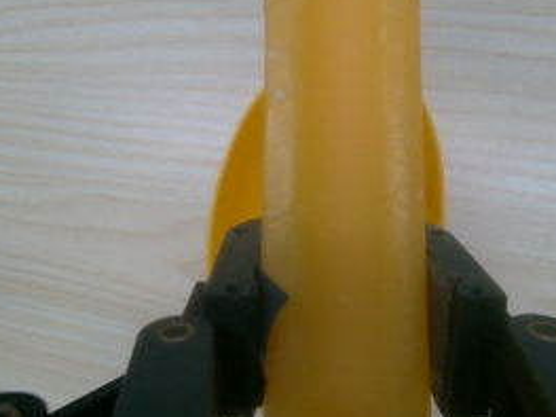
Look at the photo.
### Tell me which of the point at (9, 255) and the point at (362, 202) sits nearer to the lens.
the point at (362, 202)

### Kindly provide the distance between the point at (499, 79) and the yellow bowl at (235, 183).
0.120 m

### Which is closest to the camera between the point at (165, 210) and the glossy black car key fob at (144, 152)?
not visible

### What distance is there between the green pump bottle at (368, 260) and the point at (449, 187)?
not visible

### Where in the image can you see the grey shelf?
grey shelf not visible

